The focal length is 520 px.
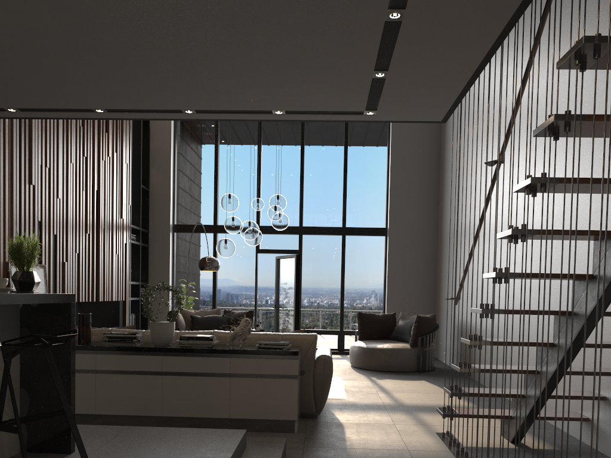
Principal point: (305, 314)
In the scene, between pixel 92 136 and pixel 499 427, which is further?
pixel 92 136

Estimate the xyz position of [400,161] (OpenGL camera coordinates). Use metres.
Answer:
(1.83, 2.95, -10.08)

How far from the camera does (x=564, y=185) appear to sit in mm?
2575

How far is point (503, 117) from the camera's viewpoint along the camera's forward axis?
6.49 m

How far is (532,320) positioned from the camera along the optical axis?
5442 mm

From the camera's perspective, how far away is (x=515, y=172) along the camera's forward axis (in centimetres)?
602

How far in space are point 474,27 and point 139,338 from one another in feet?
11.4

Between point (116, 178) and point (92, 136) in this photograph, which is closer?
point (92, 136)

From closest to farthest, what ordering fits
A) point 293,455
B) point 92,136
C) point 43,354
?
point 43,354, point 293,455, point 92,136

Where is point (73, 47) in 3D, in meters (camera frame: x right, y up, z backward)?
(-1.41, 1.62, -3.17)

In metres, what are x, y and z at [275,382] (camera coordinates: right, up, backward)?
(-0.25, -0.58, -4.40)

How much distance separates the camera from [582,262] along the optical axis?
174 inches

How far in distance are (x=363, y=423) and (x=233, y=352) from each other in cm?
138

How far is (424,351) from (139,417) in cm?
490

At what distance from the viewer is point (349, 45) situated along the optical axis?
308 centimetres

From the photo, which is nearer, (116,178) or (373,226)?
(116,178)

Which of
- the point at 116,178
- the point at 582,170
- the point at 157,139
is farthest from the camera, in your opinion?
the point at 157,139

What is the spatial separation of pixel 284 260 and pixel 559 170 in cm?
669

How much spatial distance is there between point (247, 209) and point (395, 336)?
13.1 feet

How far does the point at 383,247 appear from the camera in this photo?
1042cm

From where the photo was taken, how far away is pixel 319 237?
10.5 m

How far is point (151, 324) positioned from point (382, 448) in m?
2.21

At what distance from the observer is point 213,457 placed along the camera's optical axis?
117 inches
